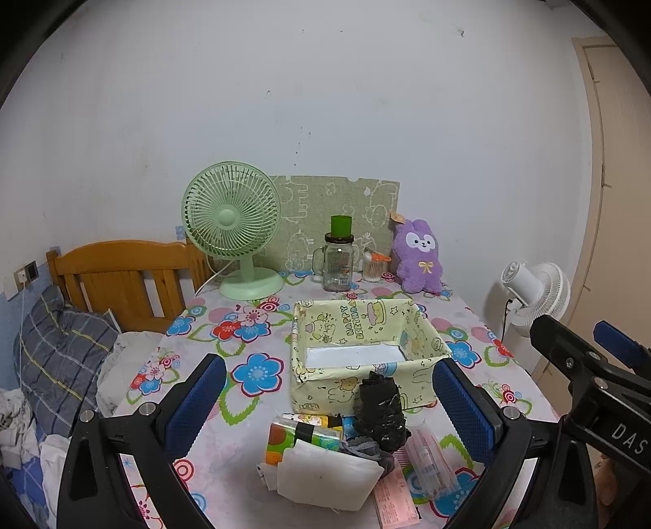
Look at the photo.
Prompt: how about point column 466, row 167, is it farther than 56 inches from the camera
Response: no

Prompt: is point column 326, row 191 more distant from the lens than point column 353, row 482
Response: yes

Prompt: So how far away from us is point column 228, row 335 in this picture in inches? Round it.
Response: 18 inches

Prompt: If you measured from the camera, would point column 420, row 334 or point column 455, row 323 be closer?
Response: point column 420, row 334

